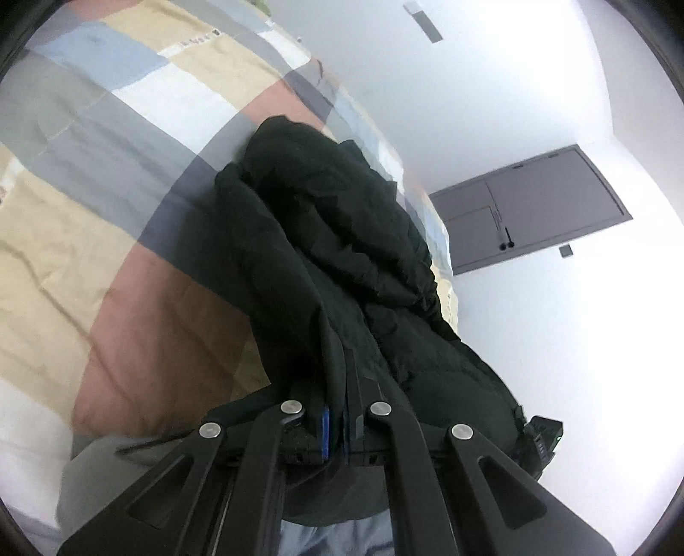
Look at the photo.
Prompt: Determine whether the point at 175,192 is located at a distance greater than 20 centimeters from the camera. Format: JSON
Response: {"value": true}

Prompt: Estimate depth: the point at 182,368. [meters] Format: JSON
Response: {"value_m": 0.222}

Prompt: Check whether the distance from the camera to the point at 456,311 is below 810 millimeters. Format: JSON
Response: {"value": false}

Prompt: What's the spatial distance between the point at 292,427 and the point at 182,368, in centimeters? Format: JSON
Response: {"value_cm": 20.8}

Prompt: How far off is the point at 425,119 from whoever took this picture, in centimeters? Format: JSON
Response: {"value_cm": 159.3}

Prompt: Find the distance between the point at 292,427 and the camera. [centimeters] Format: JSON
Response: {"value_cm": 7.4}

